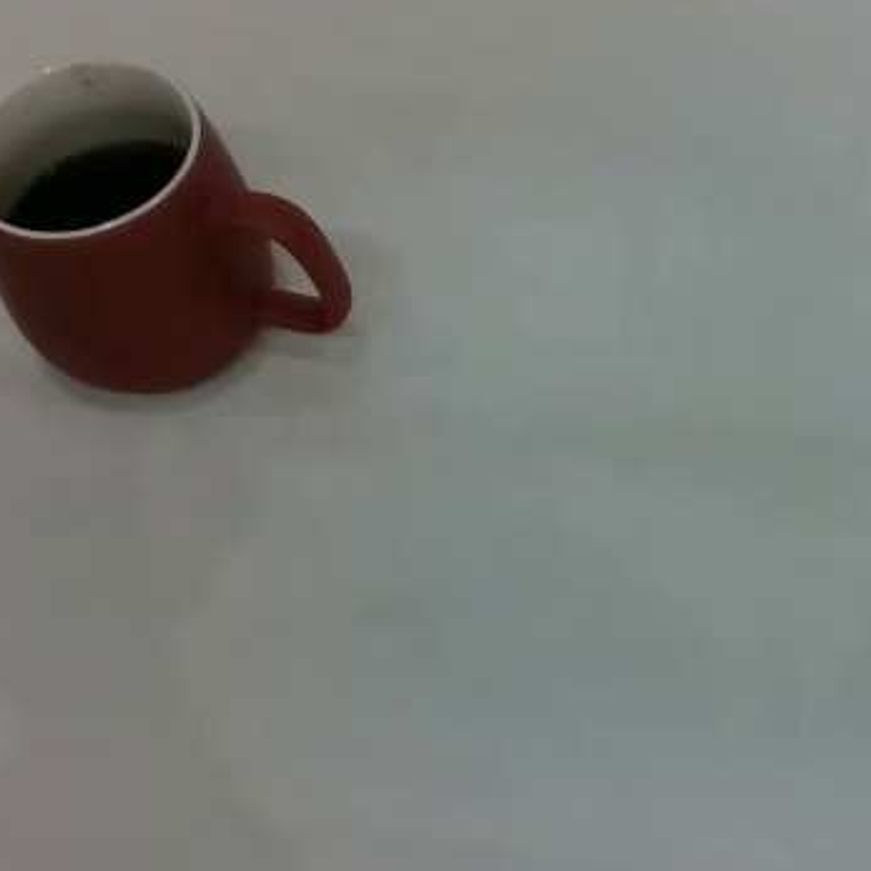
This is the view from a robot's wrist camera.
- Depth of the cup from the viewer?
- 0.515 m
- What's the minimum gripper opening that fits around the cup?
- 0.095 m
